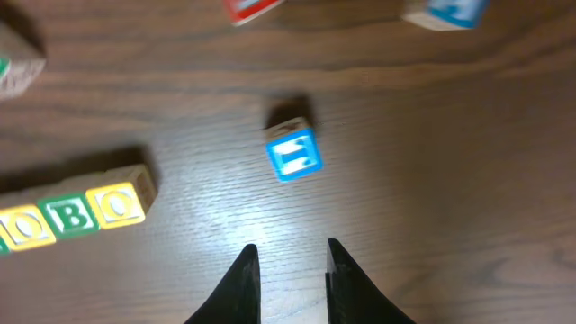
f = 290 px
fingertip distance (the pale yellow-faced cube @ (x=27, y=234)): 19cm
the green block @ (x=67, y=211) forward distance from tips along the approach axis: 8cm
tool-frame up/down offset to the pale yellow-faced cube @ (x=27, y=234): 5cm down
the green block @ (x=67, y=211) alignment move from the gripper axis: 14cm left / 4cm down
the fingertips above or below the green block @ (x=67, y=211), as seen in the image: below
